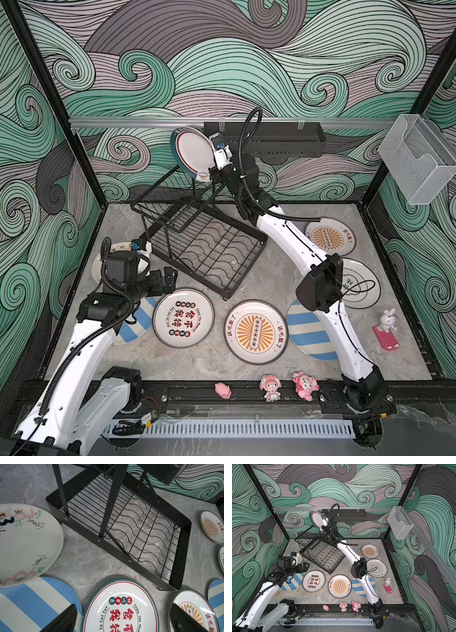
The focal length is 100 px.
Looking through the camera, the floral plate near x=17, y=541 is about 23.8 cm away.
With the gripper as reference, the floral plate near x=17, y=541 sits to the left.
Measured in the wrist cam image, the floral plate near x=17, y=541's vertical distance from the end effector's aim line is 0.3 cm up.
